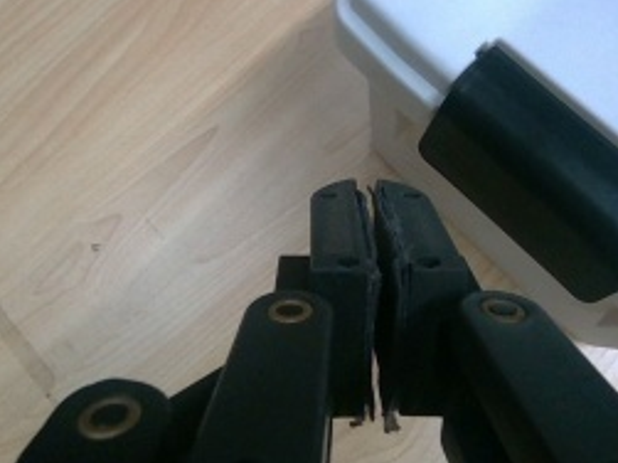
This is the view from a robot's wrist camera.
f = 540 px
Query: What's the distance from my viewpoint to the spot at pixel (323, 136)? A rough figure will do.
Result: 0.29 metres
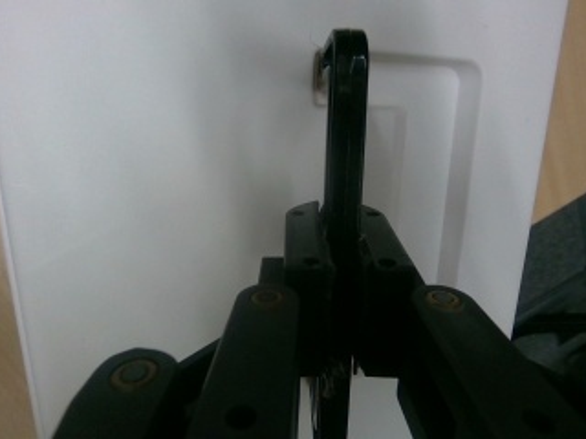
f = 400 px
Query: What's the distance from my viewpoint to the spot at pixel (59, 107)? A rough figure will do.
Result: 0.21 metres
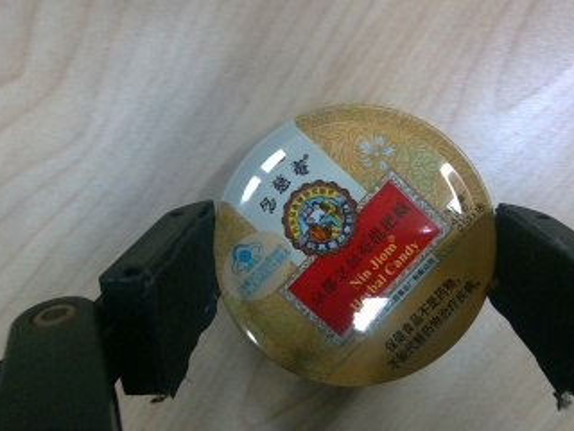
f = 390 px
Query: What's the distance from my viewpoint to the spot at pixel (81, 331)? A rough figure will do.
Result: 0.06 metres
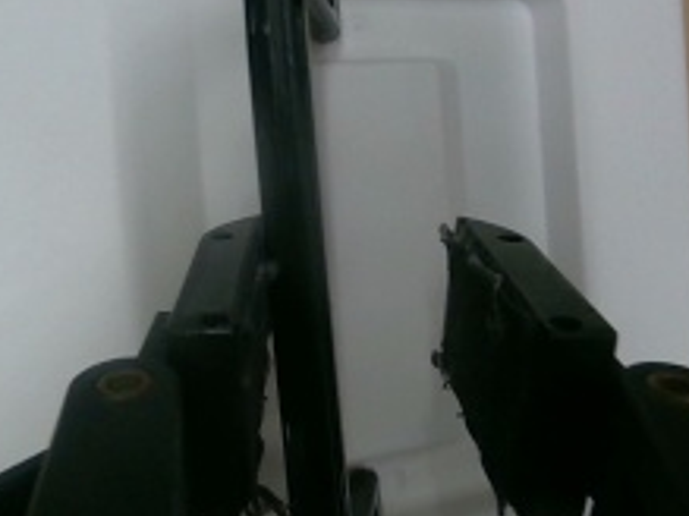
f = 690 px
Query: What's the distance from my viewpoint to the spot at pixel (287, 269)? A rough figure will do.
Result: 0.08 metres
